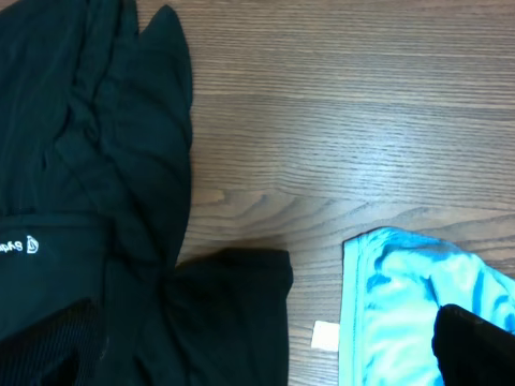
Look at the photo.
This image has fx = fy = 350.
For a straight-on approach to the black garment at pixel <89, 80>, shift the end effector 15.9 centimetres to the left and 2.8 centimetres up.
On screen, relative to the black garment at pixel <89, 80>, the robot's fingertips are lower.
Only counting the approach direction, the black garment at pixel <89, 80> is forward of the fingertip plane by 24.5 centimetres.
